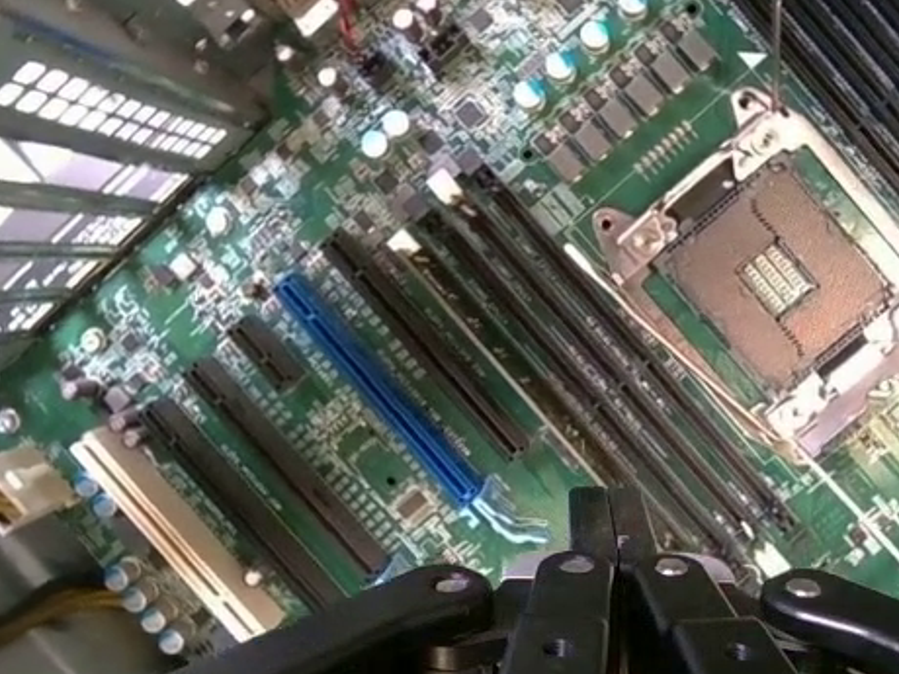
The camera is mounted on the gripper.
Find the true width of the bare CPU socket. 0.058 metres.
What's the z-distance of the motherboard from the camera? 0.237 metres.
